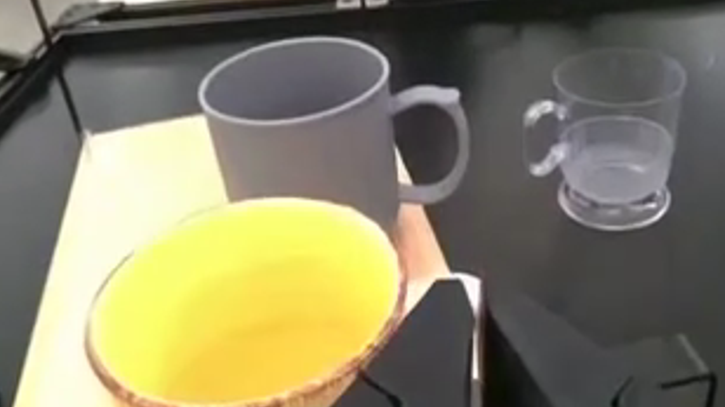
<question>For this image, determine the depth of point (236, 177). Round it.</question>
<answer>34 centimetres</answer>
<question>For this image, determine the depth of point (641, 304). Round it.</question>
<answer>39 centimetres</answer>
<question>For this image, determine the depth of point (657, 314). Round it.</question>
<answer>38 centimetres</answer>
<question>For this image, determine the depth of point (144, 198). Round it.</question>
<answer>45 centimetres</answer>
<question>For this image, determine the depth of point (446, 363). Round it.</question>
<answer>8 centimetres</answer>
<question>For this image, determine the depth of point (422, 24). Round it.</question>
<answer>73 centimetres</answer>
